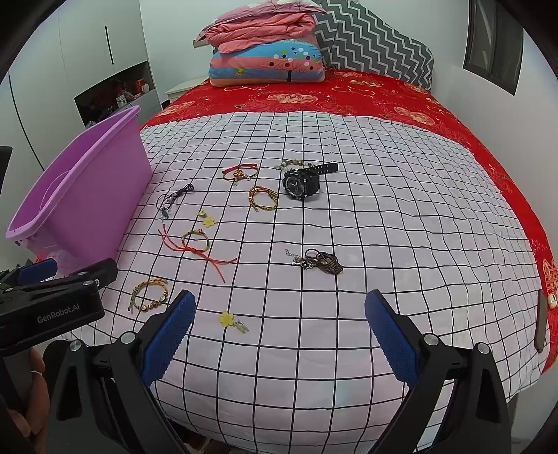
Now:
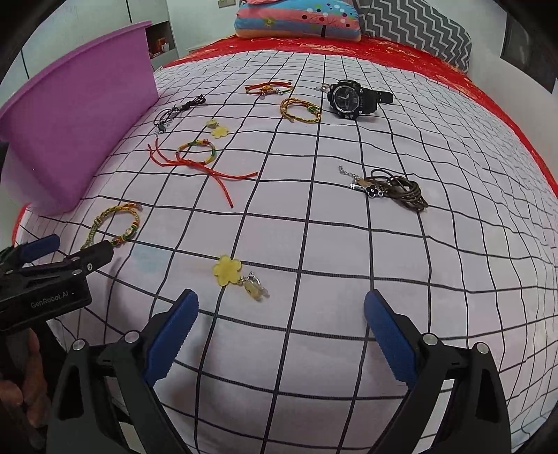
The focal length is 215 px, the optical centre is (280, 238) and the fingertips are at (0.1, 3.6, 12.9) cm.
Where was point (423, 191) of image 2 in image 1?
[342, 258]
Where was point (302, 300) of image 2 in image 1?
[265, 331]
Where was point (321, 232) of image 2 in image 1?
[274, 294]
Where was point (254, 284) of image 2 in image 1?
[241, 325]
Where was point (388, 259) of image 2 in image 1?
[311, 307]
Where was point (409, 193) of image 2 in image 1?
[329, 264]
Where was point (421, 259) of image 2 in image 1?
[333, 305]
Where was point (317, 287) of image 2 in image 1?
[272, 324]
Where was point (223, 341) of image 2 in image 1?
[227, 353]
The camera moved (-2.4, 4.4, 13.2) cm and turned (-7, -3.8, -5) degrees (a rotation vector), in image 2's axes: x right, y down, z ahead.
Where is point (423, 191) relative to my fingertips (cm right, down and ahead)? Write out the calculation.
Same point in image 1: (342, 258)
Lens distortion: too large to triangulate
Estimated depth ~ 16.8 cm
Right of the camera ~ 13.6 cm
Down from the camera ~ -4.5 cm
Offset = (right, down, depth) - fingertips = (13.6, -4.5, 16.8) - (0.1, 3.6, 12.9) = (13.5, -8.1, 3.9) cm
Between the fingers? no
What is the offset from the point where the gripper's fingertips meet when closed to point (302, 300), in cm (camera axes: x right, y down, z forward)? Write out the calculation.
Same point in image 1: (265, 331)
Lens distortion: too large to triangulate
Estimated depth ~ 12.6 cm
Right of the camera = (x - centre x) * depth / focal length = (302 - 280) * 12.6 / 215 = 1.3 cm
Down from the camera = (y - centre y) * depth / focal length = (300 - 238) * 12.6 / 215 = 3.6 cm
Offset = (right, down, depth) - fingertips = (1.3, 3.6, 12.6) - (0.1, 3.6, 12.9) = (1.2, 0.0, -0.3) cm
Between the fingers? yes
